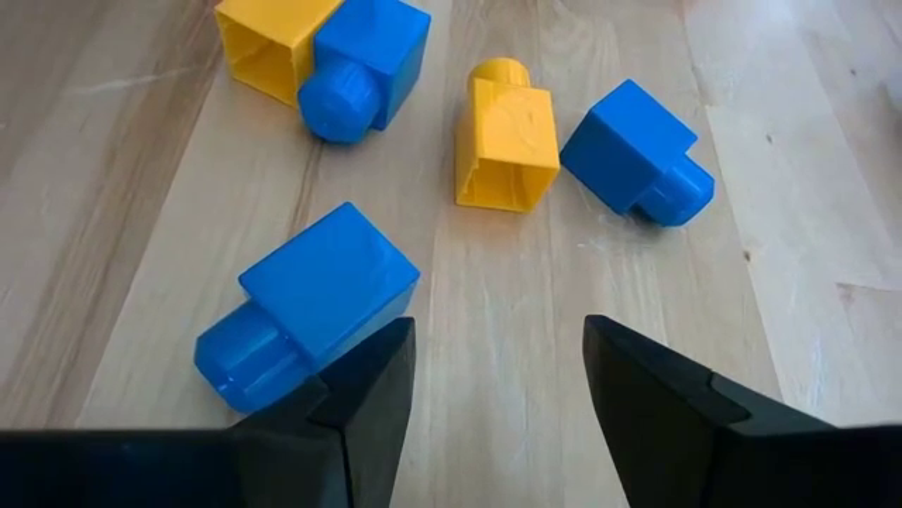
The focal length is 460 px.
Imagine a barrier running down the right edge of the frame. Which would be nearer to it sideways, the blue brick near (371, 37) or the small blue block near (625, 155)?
the small blue block
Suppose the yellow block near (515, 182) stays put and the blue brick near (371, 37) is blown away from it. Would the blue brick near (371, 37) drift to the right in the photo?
no
